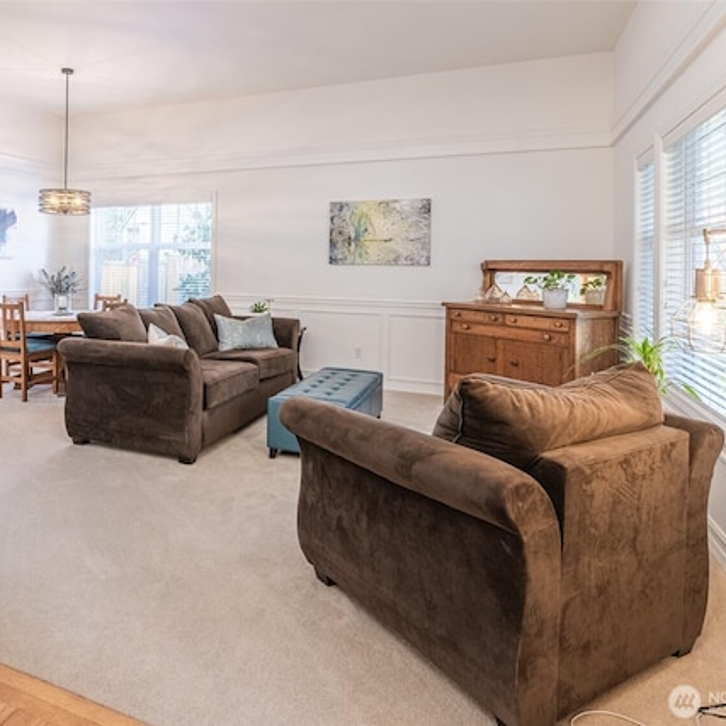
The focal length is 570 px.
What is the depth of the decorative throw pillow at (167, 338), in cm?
410.9
